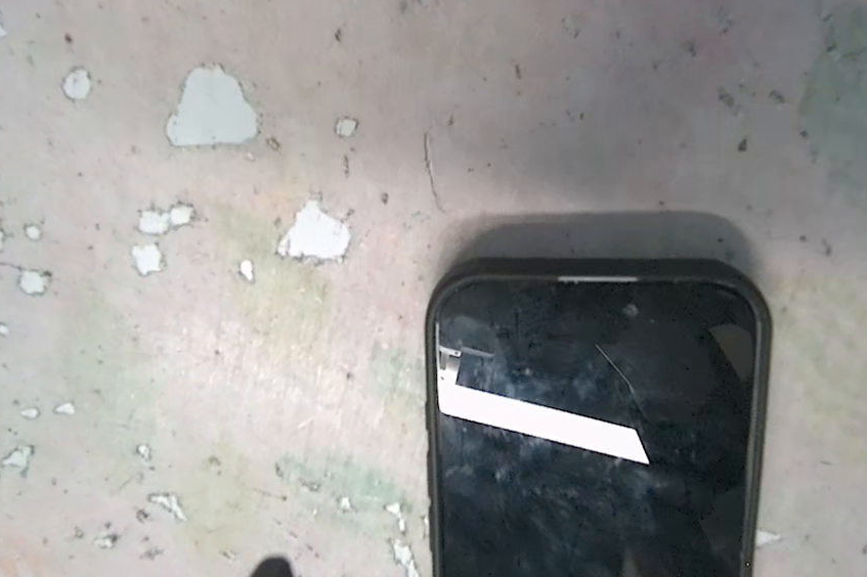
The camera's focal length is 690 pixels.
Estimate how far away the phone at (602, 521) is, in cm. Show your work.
Real span: about 7.5 cm
Opposite edges: (431, 521), (754, 521)
Span in the image = 754 - 431 = 323 px
Distance from the camera = focal length * real span / span in the image = 690 * 7.5 / 323 = 16.0 cm
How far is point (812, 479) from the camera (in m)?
0.165
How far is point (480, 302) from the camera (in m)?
0.156
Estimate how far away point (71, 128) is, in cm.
16.1
